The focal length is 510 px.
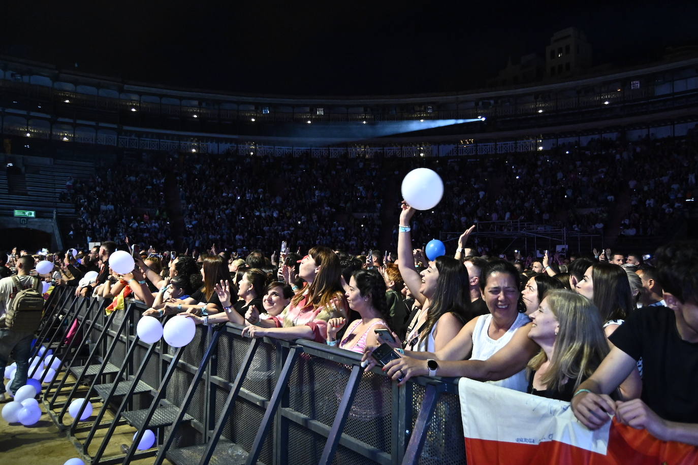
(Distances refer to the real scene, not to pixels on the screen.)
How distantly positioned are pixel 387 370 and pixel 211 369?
2493mm

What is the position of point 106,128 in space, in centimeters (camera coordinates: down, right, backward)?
(-672, -1568, -3278)

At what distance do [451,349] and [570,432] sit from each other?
1.03 m

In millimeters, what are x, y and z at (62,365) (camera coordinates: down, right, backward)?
(2106, -4521, -8008)

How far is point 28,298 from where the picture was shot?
6.82m

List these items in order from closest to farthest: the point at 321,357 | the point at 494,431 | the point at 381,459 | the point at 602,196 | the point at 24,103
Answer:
the point at 494,431, the point at 381,459, the point at 321,357, the point at 602,196, the point at 24,103

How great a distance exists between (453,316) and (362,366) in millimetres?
822

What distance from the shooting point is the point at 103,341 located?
7348 millimetres

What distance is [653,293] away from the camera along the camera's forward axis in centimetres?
427

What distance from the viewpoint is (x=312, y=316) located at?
3.76 metres

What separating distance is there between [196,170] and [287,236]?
8896mm

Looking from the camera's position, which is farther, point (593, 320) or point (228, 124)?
point (228, 124)

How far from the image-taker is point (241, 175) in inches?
1240

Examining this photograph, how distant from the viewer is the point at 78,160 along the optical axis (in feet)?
102

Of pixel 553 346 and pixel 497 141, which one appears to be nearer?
pixel 553 346

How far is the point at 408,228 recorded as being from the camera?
414 cm

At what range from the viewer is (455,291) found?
324 cm

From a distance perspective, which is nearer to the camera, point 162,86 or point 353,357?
point 353,357

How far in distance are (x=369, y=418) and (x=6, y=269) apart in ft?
27.5

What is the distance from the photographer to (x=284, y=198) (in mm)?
30438

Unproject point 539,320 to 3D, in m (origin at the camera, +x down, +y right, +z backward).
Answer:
(0.42, 0.92, -2.44)

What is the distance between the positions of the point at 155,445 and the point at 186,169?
91.2 ft

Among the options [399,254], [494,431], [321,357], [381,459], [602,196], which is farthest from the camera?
[602,196]
